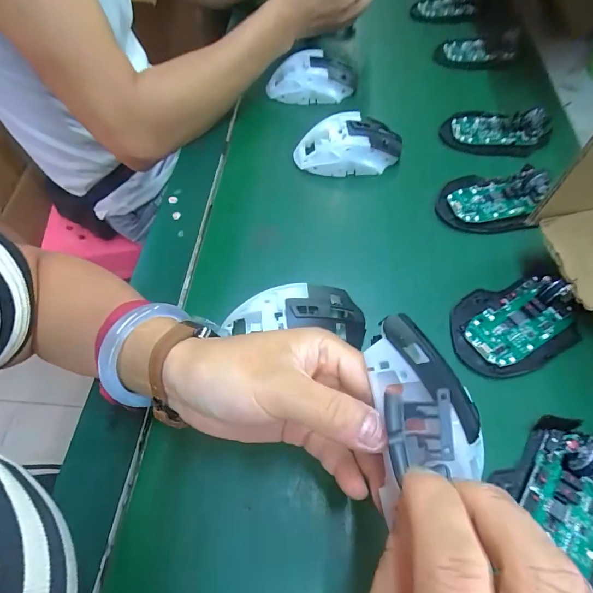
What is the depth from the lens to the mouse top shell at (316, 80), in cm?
46.8
